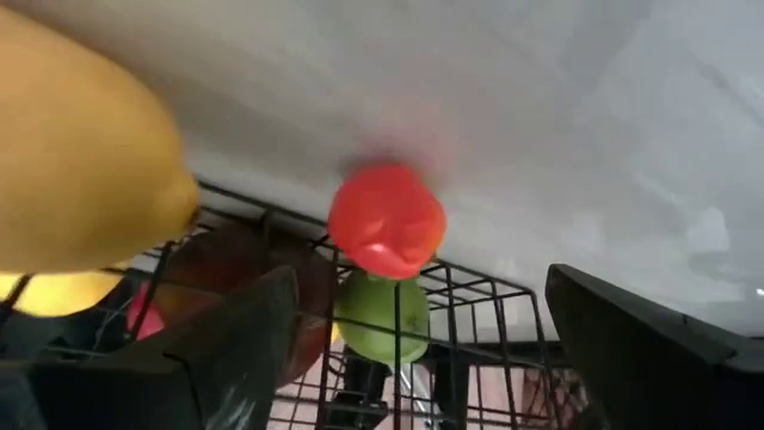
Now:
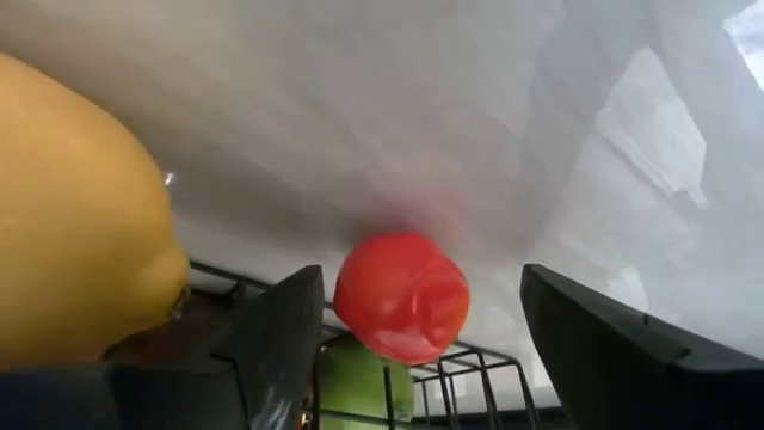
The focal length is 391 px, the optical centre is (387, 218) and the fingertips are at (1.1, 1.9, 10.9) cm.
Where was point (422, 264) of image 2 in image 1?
[401, 202]
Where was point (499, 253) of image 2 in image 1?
[498, 184]
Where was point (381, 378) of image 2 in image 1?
[392, 295]
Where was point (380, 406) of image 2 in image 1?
[390, 319]
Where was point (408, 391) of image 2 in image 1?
[424, 310]
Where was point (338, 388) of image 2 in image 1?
[357, 304]
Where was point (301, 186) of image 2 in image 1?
[299, 128]
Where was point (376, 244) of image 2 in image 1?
[361, 181]
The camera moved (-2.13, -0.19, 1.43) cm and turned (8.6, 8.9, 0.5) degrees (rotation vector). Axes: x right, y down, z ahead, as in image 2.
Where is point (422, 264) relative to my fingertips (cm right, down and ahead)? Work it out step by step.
Same point in image 1: (401, 202)
Lens distortion: small
With the camera's turn undone = (401, 202) rotated by (-8.6, -8.9, -0.5) degrees = (340, 261)
Parallax in x = 340 - 422 = -82 px
Pixels from centre = 340 - 387 = -47 px
Depth = (focal length * move right - pixels from centre * move ahead) / parallax = (391 * (-2.13) - (-47) * 1.43) / (-82) = (-832.83 - (-67.21)) / (-82) = -765.62 / (-82) = 9.3 cm
Right of the camera = (x - centre x) * depth / focal length = (422 - 387) * 9.3 / 391 = 0.8 cm
Down from the camera = (y - centre y) * depth / focal length = (264 - 218) * 9.3 / 391 = 1.1 cm
From the fingertips = (right, down, depth) - fingertips = (0.8, 1.1, 9.3) - (1.1, 1.9, 10.9) = (-0.3, -0.8, -1.6) cm
Would the fingertips close on that exact spot? maybe
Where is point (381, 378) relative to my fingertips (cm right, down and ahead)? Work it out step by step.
Same point in image 1: (392, 295)
Lens distortion: small
With the camera's turn undone = (392, 295) rotated by (-8.6, -8.9, -0.5) degrees = (331, 360)
Parallax in x = 331 - 381 = -50 px
Pixels from centre = 331 - 387 = -56 px
Depth = (focal length * move right - pixels from centre * move ahead) / parallax = (391 * (-2.13) - (-56) * 1.43) / (-50) = (-832.83 - (-80.08)) / (-50) = -752.75 / (-50) = 15.1 cm
Right of the camera = (x - centre x) * depth / focal length = (381 - 387) * 15.1 / 391 = -0.2 cm
Down from the camera = (y - centre y) * depth / focal length = (378 - 218) * 15.1 / 391 = 6.2 cm
From the fingertips = (right, down, depth) - fingertips = (-0.2, 6.2, 15.1) - (1.1, 1.9, 10.9) = (-1.3, 4.3, 4.2) cm
Would the fingertips close on that exact spot? no
